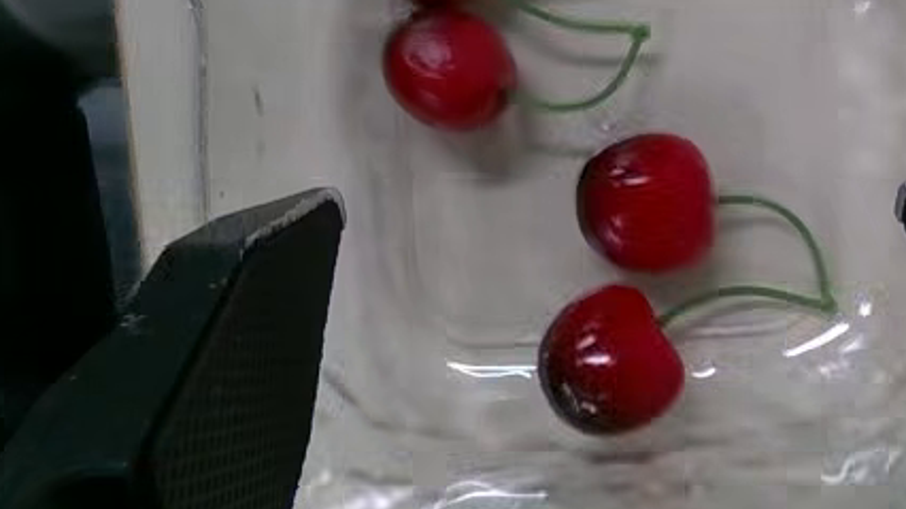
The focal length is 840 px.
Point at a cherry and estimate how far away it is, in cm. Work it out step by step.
Location: (447, 60)
Opposite edges: (383, 69), (515, 69)
Size in the image = 515 - 383 = 132 px
True size ≈ 2.9 cm
Depth = focal length × true size / size in the image = 840 × 2.9 / 132 = 18.5 cm
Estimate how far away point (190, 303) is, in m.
0.07
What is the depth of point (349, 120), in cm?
21.0
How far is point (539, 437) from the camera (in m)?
0.20
